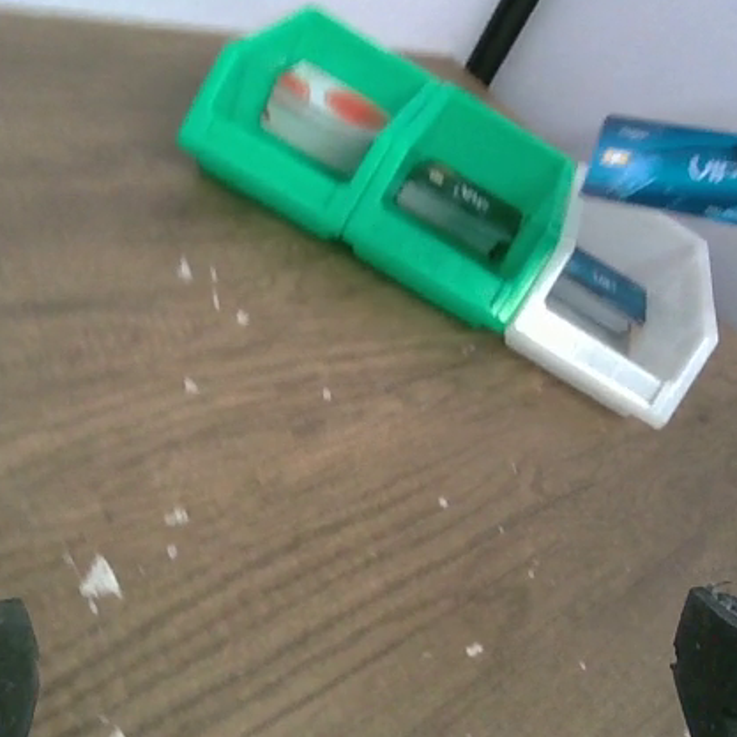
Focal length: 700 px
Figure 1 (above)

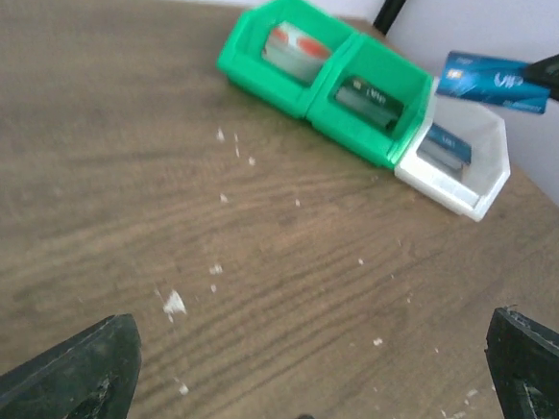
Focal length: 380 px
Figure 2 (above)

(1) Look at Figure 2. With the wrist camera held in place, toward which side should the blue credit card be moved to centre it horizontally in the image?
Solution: Left
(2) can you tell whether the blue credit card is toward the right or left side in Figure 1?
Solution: Right
